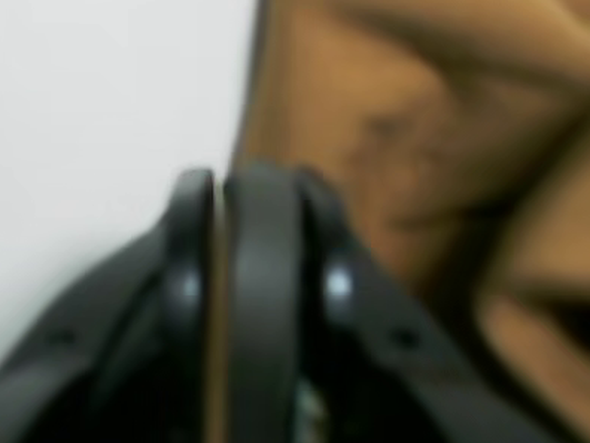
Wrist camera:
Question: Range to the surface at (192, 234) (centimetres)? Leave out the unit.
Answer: 9.8

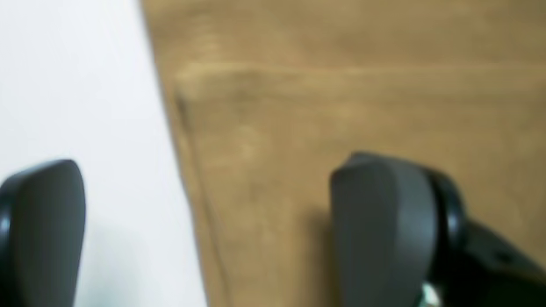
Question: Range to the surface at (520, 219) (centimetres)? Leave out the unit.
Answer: 15.6

